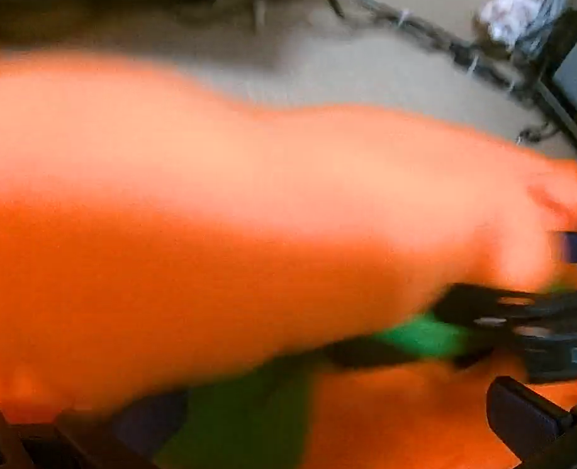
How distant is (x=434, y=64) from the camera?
46.4cm

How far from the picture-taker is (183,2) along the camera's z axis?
0.380 m

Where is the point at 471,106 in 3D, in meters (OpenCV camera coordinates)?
(0.178, -0.130, 0.429)

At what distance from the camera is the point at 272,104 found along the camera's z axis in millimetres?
324

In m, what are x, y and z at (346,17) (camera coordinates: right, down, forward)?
(0.055, -0.229, 0.455)

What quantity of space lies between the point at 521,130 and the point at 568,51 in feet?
0.488

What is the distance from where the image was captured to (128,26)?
346mm

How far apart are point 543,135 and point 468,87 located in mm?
98

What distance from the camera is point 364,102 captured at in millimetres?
364

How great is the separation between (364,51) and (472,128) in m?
0.129

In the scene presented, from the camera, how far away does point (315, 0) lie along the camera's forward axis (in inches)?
17.80

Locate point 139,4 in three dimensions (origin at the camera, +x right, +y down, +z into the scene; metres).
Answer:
(-0.135, -0.202, 0.362)

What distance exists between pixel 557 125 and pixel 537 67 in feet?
0.289

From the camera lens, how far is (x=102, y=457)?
2.91 inches

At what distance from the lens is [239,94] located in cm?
32.2

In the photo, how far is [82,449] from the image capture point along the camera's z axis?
7.6cm
